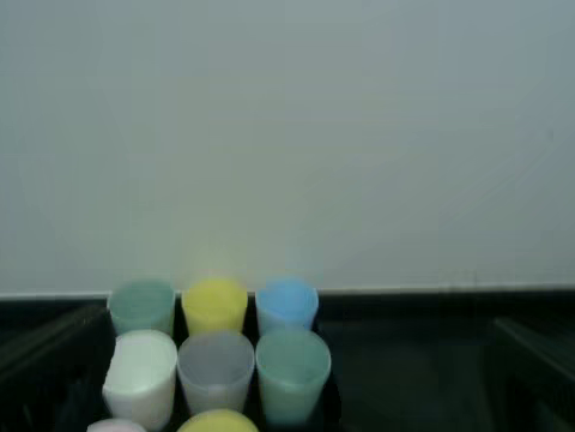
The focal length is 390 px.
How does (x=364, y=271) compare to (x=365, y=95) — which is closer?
(x=365, y=95)

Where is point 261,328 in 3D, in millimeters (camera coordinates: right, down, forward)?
(-31, 134, 464)

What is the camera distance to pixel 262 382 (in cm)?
37.1

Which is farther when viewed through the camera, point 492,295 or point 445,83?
point 492,295

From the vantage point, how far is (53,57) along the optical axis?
35.9 cm

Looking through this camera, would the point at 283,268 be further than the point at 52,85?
Yes

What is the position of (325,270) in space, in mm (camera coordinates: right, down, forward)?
(50, 73, 523)

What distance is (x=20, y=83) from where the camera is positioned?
0.36 m

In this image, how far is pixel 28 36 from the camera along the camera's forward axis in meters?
0.35

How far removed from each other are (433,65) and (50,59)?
38.6 cm

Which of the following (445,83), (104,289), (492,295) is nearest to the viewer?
(445,83)

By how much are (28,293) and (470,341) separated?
601 millimetres

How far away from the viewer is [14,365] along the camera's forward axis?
2.92 inches

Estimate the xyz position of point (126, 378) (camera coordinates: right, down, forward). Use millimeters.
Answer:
(-148, 150, 351)

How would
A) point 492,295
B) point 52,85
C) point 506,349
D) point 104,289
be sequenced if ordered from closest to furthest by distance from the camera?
point 506,349, point 52,85, point 104,289, point 492,295

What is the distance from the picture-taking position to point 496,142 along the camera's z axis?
0.48m

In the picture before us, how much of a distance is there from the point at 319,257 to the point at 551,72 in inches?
13.55

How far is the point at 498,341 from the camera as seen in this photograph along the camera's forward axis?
8.3cm

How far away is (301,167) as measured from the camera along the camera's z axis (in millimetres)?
450

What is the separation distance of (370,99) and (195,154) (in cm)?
20.1

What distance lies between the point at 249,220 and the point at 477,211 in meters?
0.30

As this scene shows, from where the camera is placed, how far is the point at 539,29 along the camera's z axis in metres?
0.42

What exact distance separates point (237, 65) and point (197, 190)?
0.14 metres
